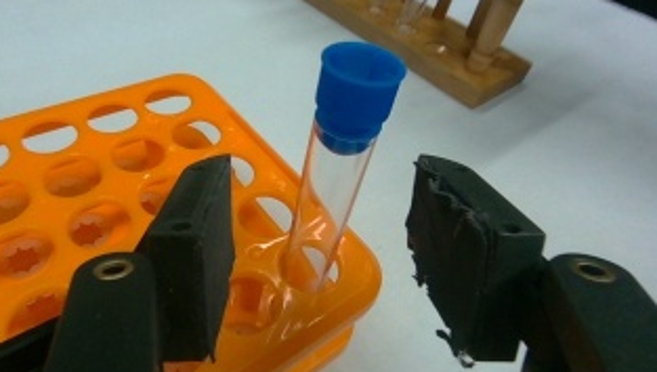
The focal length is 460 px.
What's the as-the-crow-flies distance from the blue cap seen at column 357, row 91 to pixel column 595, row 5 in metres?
0.490 metres
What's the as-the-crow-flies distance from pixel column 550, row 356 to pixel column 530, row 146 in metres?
0.236 metres
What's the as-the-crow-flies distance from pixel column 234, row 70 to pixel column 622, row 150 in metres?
0.247 metres
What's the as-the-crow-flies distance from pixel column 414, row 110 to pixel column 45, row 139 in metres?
0.208 metres
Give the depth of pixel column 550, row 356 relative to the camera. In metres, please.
0.071 metres
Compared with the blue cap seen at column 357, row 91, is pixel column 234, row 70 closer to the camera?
no
